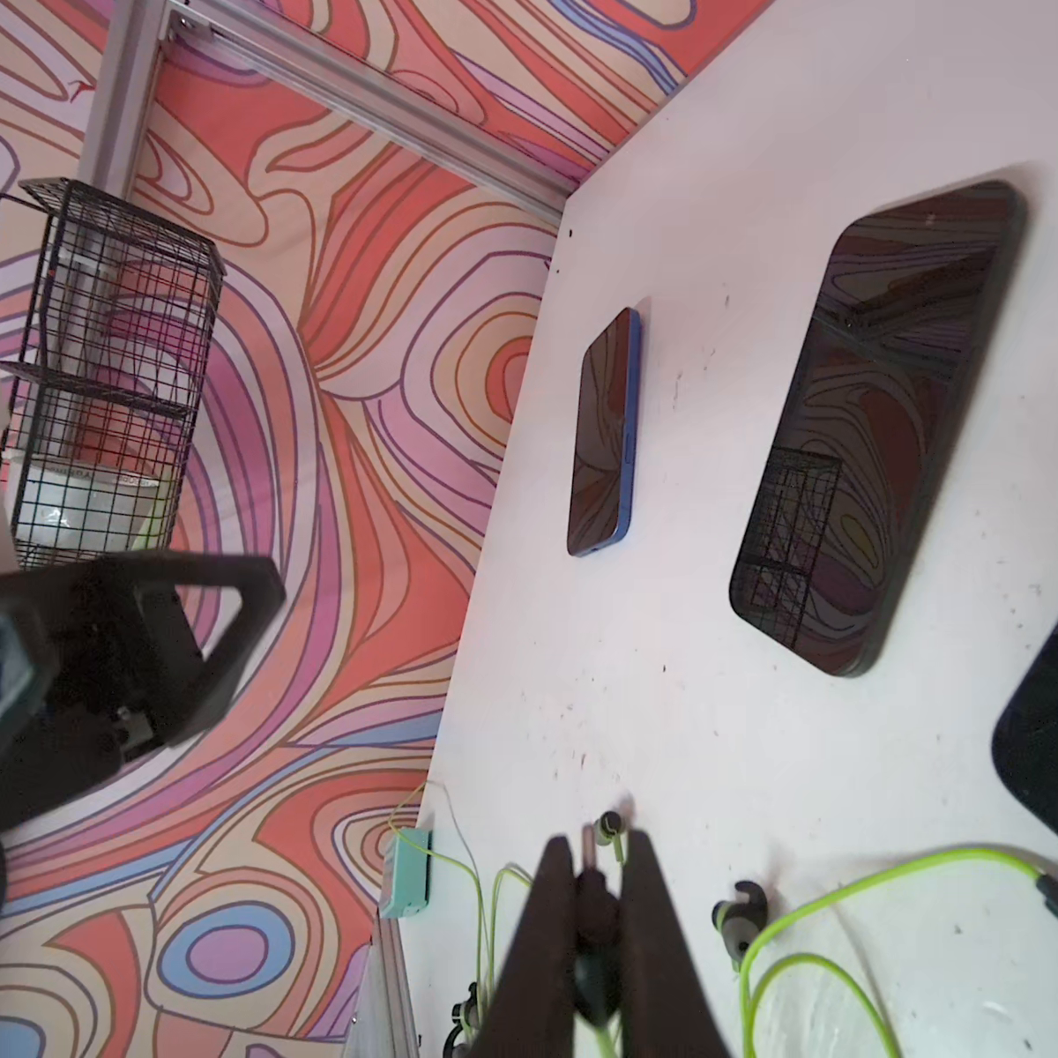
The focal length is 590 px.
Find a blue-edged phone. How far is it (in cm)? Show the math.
Pixel: (600, 497)
Edges: (597, 548), (616, 316)
Size in pixels = √((616 - 597)² + (548 - 316)²) = 233 px
True size ≈ 15.2 cm
Depth = focal length · true size / size in pixels = 590 · 15.2 / 233 = 38.5 cm
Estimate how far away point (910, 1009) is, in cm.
15.8
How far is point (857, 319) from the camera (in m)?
0.22
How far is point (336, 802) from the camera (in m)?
0.64
